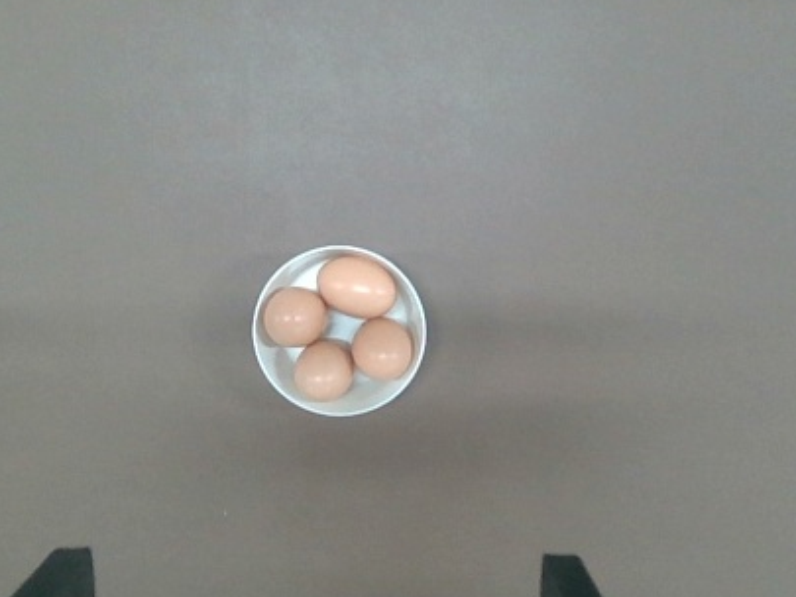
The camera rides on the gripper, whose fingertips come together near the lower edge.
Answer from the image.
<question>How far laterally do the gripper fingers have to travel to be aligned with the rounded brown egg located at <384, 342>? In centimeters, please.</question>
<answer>right by 2.1</answer>
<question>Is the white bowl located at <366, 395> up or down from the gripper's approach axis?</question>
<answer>down</answer>
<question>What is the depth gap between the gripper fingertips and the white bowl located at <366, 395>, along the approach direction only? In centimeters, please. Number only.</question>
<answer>37.0</answer>
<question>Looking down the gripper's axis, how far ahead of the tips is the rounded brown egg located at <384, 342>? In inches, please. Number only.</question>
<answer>14.2</answer>
